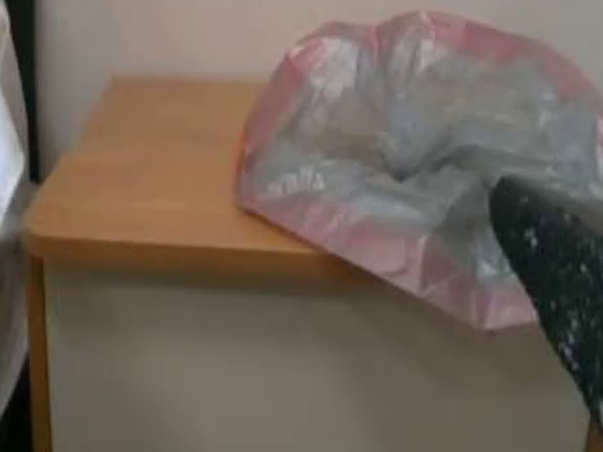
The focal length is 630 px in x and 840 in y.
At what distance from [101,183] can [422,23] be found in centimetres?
28.1

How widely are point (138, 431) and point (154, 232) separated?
0.122 metres

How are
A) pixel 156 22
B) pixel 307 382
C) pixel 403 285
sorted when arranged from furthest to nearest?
pixel 156 22
pixel 307 382
pixel 403 285

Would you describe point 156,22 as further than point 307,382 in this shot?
Yes

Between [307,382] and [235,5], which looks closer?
[307,382]

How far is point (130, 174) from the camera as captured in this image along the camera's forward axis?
1.593 feet

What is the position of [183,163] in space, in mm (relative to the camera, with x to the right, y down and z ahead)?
(-96, -38, 508)

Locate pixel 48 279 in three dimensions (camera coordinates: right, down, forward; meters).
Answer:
(-0.176, 0.029, 0.423)

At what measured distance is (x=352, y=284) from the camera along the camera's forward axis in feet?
1.440

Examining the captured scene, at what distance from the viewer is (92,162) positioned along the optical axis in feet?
1.637

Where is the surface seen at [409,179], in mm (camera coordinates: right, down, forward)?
(70, -24, 445)

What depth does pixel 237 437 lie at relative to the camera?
470mm

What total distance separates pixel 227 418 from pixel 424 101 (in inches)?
8.94

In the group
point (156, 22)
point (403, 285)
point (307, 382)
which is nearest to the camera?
point (403, 285)

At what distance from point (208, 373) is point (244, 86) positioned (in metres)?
0.311

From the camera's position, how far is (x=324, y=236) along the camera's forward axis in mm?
413

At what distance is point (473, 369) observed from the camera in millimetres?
465

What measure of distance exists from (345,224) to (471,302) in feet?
0.261

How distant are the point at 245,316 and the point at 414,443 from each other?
0.456 ft

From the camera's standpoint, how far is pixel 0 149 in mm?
127

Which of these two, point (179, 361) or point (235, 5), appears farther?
point (235, 5)

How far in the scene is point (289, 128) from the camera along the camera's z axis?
19.08 inches

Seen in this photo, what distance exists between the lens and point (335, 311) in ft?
1.457
